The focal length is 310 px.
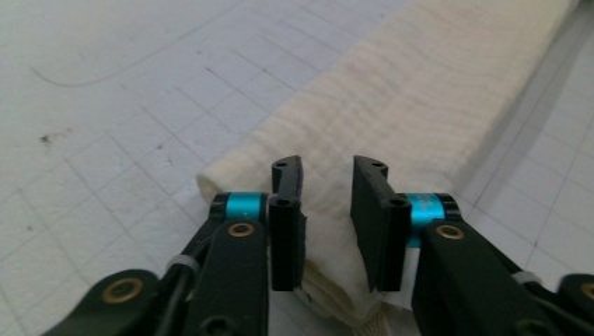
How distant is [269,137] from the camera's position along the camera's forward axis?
0.116 m

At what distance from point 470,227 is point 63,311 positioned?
0.128 meters

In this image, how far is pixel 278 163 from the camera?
0.096 meters

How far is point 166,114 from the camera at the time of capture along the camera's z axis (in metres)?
0.147

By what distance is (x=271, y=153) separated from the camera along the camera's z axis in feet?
0.368

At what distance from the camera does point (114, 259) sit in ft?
0.362

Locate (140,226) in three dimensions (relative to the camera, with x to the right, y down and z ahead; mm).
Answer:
(-61, 23, 117)

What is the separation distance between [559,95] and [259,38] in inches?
6.51

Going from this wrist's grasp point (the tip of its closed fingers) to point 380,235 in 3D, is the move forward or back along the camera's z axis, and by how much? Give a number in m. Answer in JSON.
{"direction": "back", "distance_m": 0.038}

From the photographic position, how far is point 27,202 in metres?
0.122

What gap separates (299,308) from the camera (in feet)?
0.296

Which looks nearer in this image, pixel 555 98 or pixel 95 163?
pixel 95 163

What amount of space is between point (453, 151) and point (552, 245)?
51 millimetres

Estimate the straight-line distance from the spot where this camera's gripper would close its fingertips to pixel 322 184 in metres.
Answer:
0.004

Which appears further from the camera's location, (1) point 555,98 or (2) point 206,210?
(1) point 555,98

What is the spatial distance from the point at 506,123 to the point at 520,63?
1.63 inches

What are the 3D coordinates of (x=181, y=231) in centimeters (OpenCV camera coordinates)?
(-4.4, 2.4, 11.6)

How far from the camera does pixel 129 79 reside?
16.0 cm

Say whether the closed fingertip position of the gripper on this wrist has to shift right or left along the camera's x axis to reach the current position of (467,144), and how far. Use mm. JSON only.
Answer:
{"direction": "right", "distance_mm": 59}

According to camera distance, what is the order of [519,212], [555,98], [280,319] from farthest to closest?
[555,98]
[519,212]
[280,319]

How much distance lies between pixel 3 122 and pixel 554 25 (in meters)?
0.295

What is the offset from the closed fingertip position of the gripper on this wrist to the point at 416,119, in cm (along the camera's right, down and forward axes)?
(4.3, -2.9, 2.1)

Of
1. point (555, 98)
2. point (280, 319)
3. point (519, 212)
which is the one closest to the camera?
point (280, 319)

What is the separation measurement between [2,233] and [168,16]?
0.477 feet

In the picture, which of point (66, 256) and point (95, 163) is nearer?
point (66, 256)

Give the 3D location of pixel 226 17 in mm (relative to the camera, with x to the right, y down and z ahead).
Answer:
(-45, -95, 190)

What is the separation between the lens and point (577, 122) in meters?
0.148
